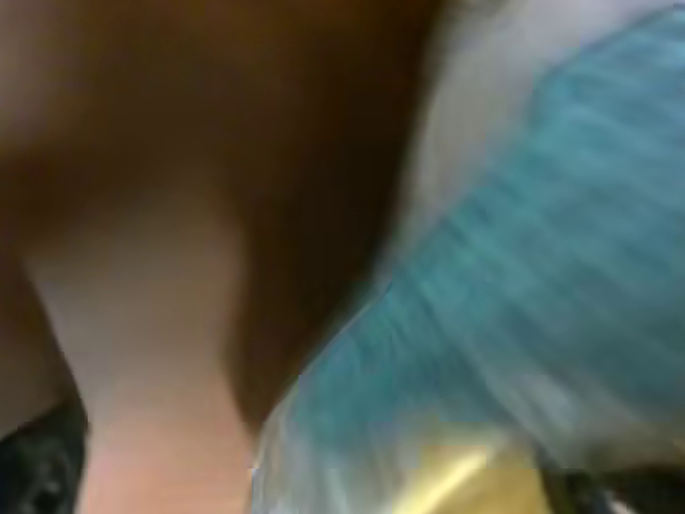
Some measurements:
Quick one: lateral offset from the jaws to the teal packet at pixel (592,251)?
1.9 in to the right
